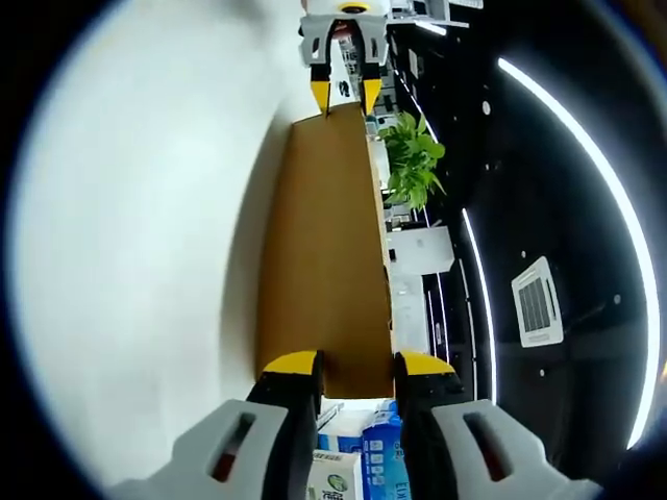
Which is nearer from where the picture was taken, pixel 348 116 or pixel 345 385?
pixel 345 385

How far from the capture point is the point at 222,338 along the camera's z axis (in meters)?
0.108

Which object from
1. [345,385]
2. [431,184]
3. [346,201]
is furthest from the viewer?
[431,184]

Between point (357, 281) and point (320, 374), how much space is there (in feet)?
0.191

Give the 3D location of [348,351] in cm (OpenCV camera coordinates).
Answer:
(-0.2, 5.5, 11.5)

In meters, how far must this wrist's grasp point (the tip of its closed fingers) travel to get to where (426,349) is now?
1.113

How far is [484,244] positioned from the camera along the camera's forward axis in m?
3.414

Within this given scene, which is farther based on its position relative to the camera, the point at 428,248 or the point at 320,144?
the point at 428,248

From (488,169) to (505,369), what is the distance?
10.760 feet

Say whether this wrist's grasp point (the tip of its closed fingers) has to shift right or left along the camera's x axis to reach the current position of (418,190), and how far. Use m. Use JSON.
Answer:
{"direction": "right", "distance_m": 0.234}

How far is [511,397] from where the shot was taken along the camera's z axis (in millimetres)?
2257

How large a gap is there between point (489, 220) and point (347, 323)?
382.6 cm

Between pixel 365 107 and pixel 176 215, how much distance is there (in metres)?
0.218

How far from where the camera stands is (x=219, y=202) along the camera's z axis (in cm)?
12.2

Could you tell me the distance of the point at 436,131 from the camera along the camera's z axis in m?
4.407

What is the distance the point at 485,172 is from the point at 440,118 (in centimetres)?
200.7

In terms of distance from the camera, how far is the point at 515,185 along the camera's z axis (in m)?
2.210

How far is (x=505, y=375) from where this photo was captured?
2553 millimetres

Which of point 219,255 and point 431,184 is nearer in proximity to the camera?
point 219,255

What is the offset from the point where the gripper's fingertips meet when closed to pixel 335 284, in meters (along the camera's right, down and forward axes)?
(-0.021, -0.036, 0.007)

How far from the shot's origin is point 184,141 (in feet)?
0.285

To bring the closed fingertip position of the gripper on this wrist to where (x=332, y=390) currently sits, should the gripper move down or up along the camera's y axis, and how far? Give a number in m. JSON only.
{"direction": "down", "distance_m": 0.022}

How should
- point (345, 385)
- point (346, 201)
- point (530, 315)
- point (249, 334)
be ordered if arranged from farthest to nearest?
point (530, 315), point (346, 201), point (249, 334), point (345, 385)

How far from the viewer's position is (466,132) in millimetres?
3145

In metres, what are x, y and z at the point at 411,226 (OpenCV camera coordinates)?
(1.555, -0.721, 5.583)

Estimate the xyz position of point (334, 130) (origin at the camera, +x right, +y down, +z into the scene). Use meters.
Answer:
(-0.019, -0.130, 0.205)

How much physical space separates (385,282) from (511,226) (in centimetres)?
327.6
